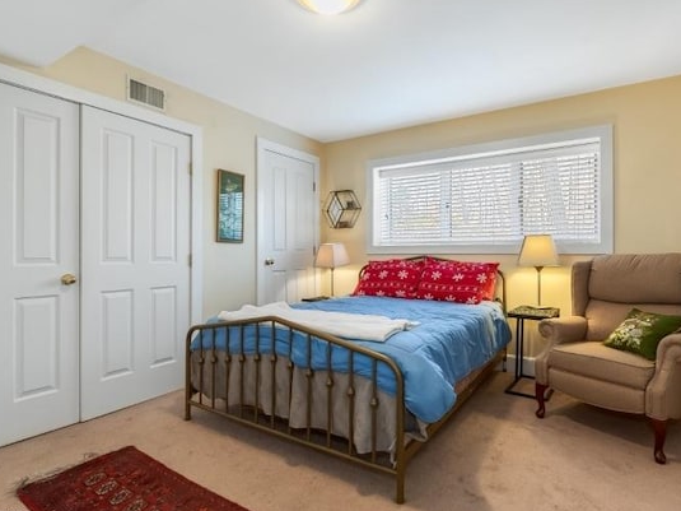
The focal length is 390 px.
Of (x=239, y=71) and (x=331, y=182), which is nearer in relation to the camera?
(x=239, y=71)

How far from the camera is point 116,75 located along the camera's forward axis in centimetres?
283

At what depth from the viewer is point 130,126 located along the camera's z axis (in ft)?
9.53

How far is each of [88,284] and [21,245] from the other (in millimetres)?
432

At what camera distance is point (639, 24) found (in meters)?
2.26

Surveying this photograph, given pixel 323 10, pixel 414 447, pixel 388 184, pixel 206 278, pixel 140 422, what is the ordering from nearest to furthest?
pixel 414 447 < pixel 323 10 < pixel 140 422 < pixel 206 278 < pixel 388 184

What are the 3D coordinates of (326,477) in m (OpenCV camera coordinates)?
(-0.06, 1.08, 1.92)

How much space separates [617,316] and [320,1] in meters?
2.77

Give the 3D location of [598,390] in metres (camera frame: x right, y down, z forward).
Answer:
(1.50, 0.78, 2.19)

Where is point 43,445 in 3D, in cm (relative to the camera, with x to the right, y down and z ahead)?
(-169, 109, 234)

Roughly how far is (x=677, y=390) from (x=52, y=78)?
4.04 metres

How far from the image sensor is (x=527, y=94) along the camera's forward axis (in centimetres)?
328

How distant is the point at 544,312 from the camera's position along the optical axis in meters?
3.02

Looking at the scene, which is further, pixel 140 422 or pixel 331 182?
pixel 331 182

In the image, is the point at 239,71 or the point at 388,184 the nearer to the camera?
the point at 239,71

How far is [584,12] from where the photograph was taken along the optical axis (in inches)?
84.9

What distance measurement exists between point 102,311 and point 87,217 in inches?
25.4

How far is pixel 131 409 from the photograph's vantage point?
2.84 m

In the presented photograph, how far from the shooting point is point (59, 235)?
8.45ft

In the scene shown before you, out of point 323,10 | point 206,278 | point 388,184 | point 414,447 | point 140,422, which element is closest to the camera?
point 414,447

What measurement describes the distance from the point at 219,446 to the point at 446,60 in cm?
288

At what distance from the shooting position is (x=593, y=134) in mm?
3155

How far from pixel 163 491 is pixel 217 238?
2.10m
